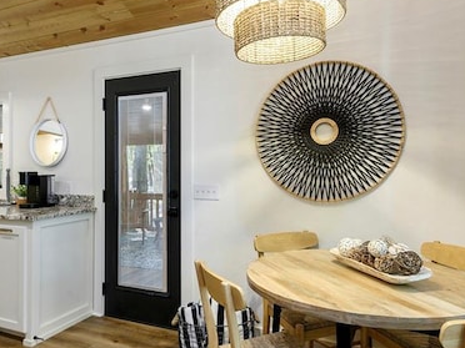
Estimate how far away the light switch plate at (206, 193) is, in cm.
276.4
